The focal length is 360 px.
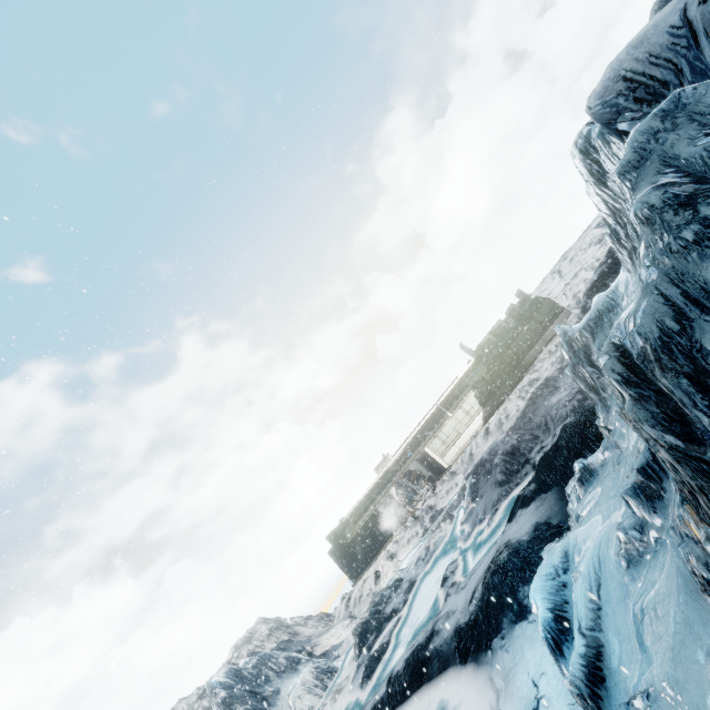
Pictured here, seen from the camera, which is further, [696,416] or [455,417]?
[455,417]

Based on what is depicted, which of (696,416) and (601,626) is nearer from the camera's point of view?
(696,416)

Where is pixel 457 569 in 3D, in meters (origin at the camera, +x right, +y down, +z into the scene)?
(4.21, 8.81, 14.56)

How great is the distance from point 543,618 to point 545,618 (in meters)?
0.04

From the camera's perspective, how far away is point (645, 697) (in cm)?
425

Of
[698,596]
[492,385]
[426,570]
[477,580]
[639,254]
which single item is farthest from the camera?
[492,385]

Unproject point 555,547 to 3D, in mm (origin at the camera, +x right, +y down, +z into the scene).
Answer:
(4211, 4047, 7465)

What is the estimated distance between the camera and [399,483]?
41562 mm

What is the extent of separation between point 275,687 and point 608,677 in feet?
82.7

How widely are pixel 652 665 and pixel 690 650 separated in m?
0.68

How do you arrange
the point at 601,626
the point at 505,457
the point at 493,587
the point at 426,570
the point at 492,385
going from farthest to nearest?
the point at 492,385 → the point at 426,570 → the point at 505,457 → the point at 493,587 → the point at 601,626

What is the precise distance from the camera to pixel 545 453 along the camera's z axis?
464 inches

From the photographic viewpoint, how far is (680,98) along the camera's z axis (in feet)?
11.5

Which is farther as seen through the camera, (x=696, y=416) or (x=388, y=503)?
(x=388, y=503)

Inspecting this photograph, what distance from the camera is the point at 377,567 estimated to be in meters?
28.7

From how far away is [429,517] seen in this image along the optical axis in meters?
27.2

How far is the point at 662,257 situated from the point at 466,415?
31730 millimetres

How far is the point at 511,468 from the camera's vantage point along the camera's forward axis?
16.1 meters

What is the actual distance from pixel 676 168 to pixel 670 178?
0.41 feet

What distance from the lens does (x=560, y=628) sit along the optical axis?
607 cm

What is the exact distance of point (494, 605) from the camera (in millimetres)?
8906

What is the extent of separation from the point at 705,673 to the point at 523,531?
263 inches

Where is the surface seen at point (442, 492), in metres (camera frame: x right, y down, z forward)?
(7.15, 11.25, 29.16)
